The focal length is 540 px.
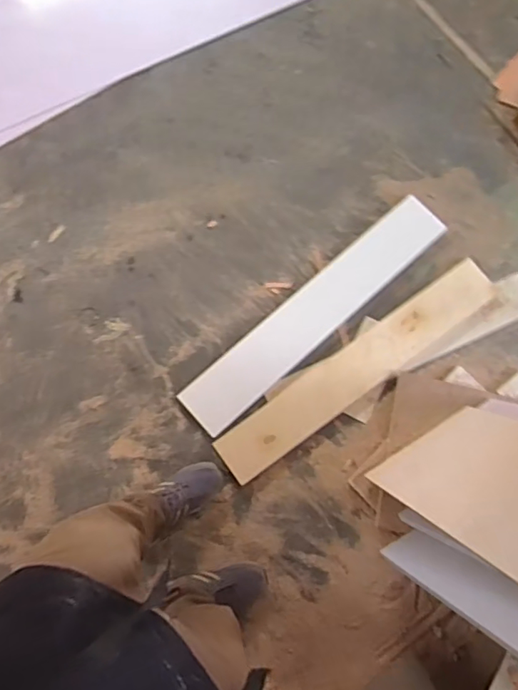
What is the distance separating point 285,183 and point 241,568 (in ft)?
3.475

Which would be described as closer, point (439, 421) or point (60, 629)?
point (60, 629)

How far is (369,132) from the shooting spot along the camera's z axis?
5.393 feet

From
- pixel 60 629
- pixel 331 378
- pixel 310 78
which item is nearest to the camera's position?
pixel 60 629

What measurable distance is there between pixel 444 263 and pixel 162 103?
95.7 centimetres

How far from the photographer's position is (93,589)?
555 millimetres

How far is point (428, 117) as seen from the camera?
163.9cm

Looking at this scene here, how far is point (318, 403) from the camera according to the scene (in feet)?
4.699

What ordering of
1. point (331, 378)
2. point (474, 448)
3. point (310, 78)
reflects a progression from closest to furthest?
point (474, 448) → point (331, 378) → point (310, 78)

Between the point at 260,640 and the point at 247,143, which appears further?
the point at 247,143

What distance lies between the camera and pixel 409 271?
1.505m

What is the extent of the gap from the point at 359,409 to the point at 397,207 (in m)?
0.599

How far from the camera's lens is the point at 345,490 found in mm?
1396

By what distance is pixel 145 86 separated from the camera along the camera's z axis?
64.78 inches

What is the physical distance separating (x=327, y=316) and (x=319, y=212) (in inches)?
12.58

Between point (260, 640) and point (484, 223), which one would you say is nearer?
point (260, 640)

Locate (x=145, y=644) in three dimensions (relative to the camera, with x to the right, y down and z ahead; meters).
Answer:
(-0.107, 0.281, 0.507)

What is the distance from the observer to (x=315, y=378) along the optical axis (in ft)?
4.741

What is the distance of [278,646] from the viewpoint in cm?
131.7

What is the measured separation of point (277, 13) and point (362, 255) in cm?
85.1

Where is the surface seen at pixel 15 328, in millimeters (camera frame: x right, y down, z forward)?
(-648, -45, 1437)

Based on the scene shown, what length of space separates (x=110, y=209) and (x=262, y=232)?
1.433 feet

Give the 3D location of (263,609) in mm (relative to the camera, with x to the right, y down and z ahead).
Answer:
(11, 652, 1331)
